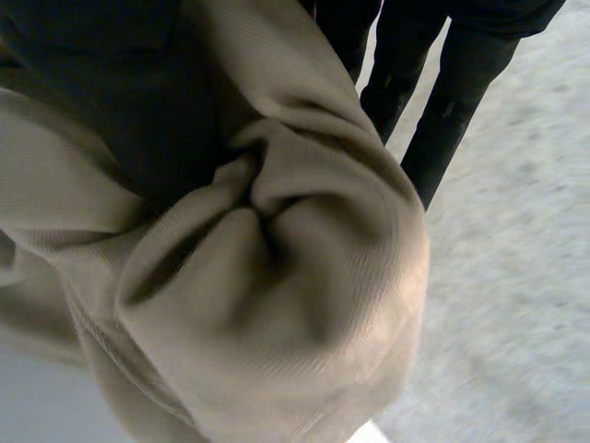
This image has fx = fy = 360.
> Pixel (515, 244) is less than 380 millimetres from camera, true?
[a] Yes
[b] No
[b]
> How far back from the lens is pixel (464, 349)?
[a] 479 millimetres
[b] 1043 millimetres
[a]
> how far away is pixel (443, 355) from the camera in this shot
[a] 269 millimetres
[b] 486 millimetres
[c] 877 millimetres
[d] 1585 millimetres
[b]
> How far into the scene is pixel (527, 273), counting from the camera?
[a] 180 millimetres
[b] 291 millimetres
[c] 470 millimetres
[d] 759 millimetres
[c]
